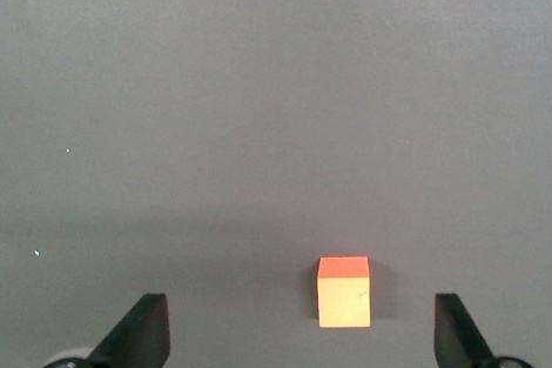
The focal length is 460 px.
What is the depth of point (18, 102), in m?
0.57
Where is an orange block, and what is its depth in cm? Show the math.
Pixel: (344, 275)
Edges: (342, 256), (344, 327)
Size in the image = √((344 - 342)² + (327 - 256)²) = 71 px
Physical size ≈ 8.3 cm
Distance = focal length × physical size / size in the image = 460 × 8.3 / 71 = 53.8 cm
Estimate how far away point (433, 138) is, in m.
0.55
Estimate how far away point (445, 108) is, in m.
0.54
